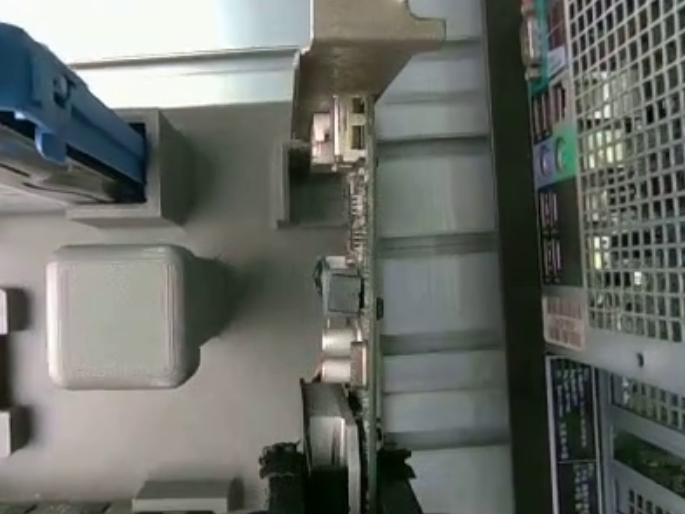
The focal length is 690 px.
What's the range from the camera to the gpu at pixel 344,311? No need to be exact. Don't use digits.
Fifteen centimetres
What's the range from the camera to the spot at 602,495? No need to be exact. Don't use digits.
Twenty-seven centimetres
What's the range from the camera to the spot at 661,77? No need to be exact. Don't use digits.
Eighteen centimetres
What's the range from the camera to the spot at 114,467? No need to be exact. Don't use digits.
Twenty-seven centimetres
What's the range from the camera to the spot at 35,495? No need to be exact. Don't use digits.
Twenty-seven centimetres
